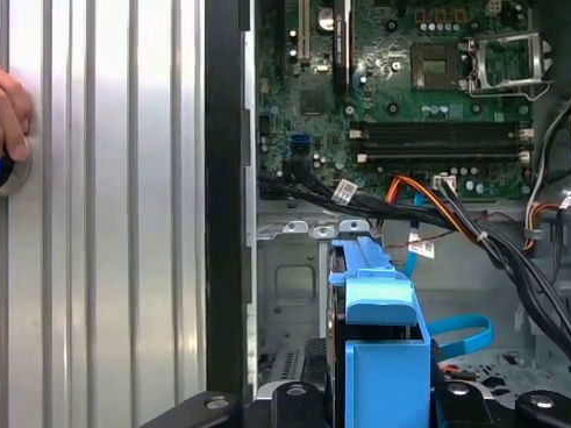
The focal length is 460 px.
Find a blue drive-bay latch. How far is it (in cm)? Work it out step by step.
Location: (386, 371)
Edges: (346, 349), (429, 341)
Size in pixels = √((429 − 346)² + (349 − 341)²) = 83 px
Real size ≈ 2.1 cm
Distance from the camera = focal length × real size / size in pixels = 460 × 2.1 / 83 = 11.6 cm
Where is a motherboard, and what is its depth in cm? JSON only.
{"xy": [373, 13], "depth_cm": 41.4}
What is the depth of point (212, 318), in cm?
24.8
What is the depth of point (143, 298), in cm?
42.1
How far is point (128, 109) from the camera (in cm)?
42.6
